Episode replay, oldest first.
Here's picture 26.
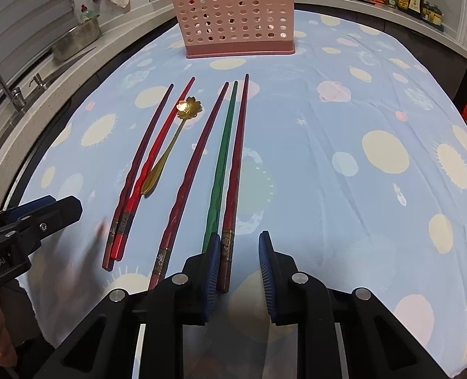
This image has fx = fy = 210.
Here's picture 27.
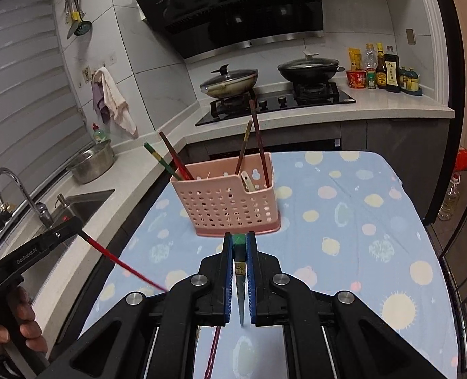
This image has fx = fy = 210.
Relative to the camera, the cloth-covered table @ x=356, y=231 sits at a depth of 34 centimetres.
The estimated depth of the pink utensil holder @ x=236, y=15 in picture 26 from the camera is 23 centimetres.
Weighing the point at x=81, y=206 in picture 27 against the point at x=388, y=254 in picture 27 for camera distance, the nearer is the point at x=388, y=254 in picture 27.
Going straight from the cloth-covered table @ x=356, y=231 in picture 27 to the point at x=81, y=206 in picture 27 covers 91 centimetres.
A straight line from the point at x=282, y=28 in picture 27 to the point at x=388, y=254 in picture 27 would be 119 centimetres long.
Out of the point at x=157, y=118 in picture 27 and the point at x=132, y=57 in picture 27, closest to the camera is the point at x=132, y=57 in picture 27.
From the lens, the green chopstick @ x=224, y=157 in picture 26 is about 17 centimetres away.
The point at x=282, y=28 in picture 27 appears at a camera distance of 90 centimetres.
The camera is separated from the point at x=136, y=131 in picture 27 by 93 centimetres.
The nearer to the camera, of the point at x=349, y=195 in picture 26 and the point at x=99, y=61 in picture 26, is the point at x=349, y=195 in picture 26.
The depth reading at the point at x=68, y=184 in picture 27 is 82 centimetres.
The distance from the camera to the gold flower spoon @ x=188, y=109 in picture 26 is 20 centimetres.
